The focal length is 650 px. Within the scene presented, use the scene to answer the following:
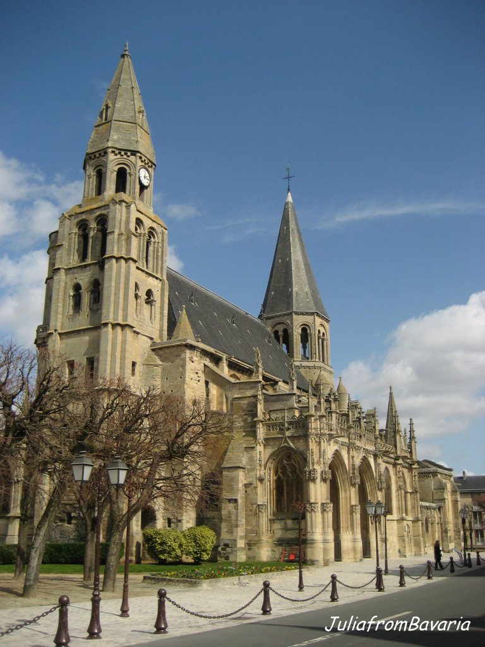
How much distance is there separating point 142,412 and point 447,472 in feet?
157

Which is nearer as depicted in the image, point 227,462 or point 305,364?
point 227,462

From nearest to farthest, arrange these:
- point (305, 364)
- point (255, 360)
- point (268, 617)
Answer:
1. point (268, 617)
2. point (255, 360)
3. point (305, 364)

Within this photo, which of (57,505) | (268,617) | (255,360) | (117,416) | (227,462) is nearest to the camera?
(268,617)

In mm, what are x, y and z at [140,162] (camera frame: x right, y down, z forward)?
(-6627, -10484, 42250)

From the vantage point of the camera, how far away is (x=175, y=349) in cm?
3812

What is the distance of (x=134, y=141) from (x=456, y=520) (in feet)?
149

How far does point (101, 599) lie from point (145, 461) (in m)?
7.84

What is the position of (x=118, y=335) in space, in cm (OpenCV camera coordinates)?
(-694, 65, 3634)

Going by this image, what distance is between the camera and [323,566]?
31594mm

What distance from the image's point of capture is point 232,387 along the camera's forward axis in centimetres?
3888

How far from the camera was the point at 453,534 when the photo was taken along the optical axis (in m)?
61.3

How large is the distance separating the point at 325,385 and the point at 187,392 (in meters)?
25.3

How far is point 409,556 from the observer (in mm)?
44469

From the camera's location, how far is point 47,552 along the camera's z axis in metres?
32.4

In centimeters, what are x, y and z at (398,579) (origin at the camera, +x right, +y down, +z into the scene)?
(605, 996, 2528)

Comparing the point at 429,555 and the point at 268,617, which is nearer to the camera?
the point at 268,617

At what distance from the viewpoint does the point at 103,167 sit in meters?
41.9

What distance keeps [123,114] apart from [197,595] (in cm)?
3314

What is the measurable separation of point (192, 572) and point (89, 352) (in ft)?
55.8

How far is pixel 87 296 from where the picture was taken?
1518 inches

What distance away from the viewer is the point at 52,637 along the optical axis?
12.3 metres

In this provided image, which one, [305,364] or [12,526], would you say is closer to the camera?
[12,526]
